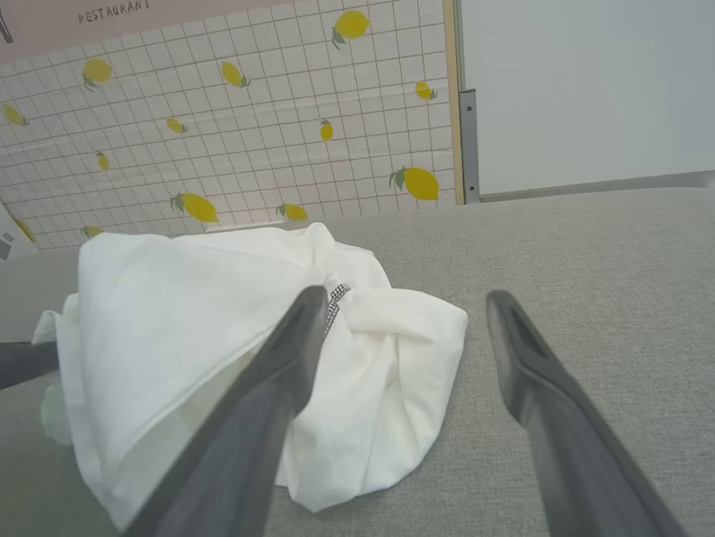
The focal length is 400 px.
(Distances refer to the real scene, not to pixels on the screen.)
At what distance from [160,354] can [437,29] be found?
839mm

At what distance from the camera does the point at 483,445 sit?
0.216 meters

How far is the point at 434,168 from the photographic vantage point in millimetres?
953

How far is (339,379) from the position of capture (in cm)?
23.0

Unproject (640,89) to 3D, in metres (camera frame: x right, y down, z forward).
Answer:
(0.690, -0.437, 0.912)

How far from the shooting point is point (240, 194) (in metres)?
1.067

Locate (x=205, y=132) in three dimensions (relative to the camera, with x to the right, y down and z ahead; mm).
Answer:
(-360, -324, 987)

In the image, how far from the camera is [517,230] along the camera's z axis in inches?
15.71

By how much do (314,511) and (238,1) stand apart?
93.7cm

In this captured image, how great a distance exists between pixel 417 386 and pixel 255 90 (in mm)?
869

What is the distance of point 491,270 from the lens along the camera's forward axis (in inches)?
13.52

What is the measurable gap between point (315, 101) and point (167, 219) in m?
0.534

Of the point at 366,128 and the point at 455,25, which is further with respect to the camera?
the point at 366,128

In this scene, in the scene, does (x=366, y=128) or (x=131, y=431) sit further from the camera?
(x=366, y=128)

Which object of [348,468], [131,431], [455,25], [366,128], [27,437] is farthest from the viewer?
[366,128]

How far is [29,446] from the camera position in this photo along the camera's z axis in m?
0.284

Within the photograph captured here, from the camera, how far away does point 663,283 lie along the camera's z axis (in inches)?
11.65

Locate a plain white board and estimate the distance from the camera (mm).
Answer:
[670, 68], 877 mm
